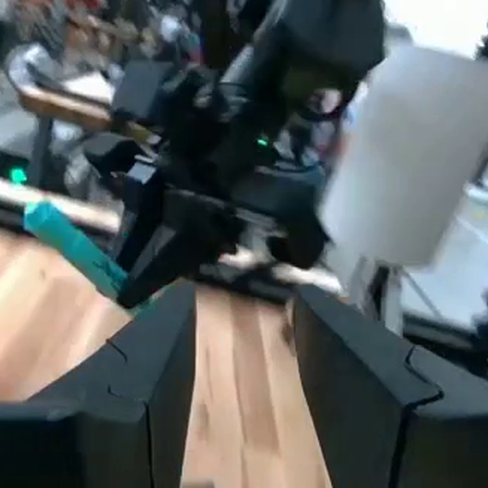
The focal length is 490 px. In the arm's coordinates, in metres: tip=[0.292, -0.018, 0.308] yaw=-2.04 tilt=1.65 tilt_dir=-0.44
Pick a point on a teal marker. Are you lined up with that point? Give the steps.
Teal marker: pixel (48, 224)
Where the gripper would land if lowered vertically: below the image
Gap right in the image: about -0.085 m
Gap up in the image: about 0.142 m
Image right, in the arm's axes = (cos(yaw), sin(yaw)) = (cos(-2.04), sin(-2.04)) = (-0.452, -0.892)
Image up, in the arm's axes = (-sin(yaw), cos(yaw)) = (0.892, -0.452)
Move = gap right * image right + gap up * image up = -0.085 * (-0.452, -0.892) + 0.142 * (0.892, -0.452) = (0.165, 0.012) m
Goal = tip + move = (0.292, -0.018) + (0.165, 0.012) = (0.457, -0.006) m
Length of the move = sqrt(0.165^2 + 0.012^2) = 0.165 m
Lined up (within 0.02 m)? 0.165 >= 0.02, so no
